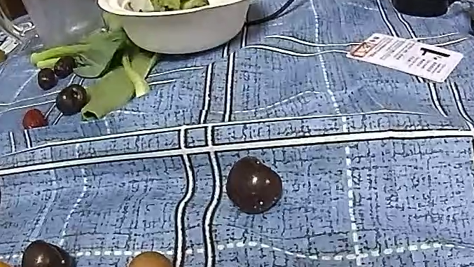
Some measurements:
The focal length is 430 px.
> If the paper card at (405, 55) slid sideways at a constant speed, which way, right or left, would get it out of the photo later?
Left
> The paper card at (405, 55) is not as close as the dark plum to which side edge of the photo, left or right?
Left
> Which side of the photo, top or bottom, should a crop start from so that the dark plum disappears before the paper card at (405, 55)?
Bottom
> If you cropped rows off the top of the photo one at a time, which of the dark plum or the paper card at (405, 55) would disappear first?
The paper card
